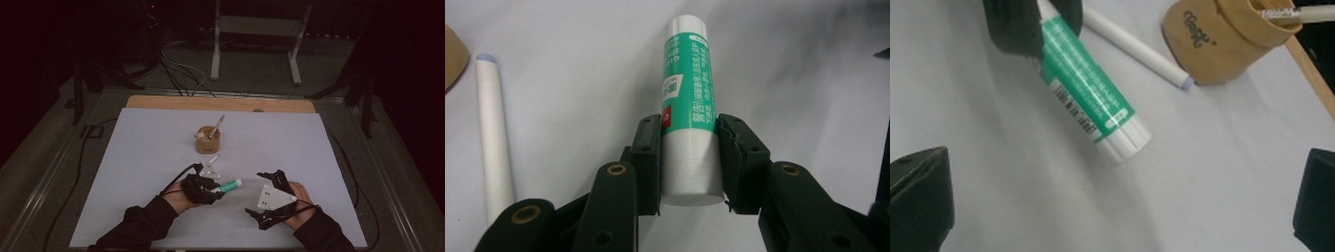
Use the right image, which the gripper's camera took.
hey which is further back, the white pen at pixel (1133, 47) or the glue stick at pixel (1090, 88)
Tell me briefly.
Answer: The white pen, I'd say.
What's the distance to the spot at (1323, 197) from the camera position? Tell me briefly.
Answer: 3.3 in.
Tell which is farther away: the spot at (1321, 196) or the spot at (963, 156). Answer in a sentence.
Answer: It's the spot at (963, 156).
Can you tell how far the spot at (1052, 122) is from the camera? Tell me briefly.
Answer: 8.4 in, roughly.
How far would I have to move to get from the glue stick at pixel (1090, 88) to the spot at (1290, 162) in a straight line? Tell me briefly.
Answer: Somewhere around 9.6 in.
Are the camera and the spot at (1290, 162) more than 6 in apart? True or false?
Answer: true
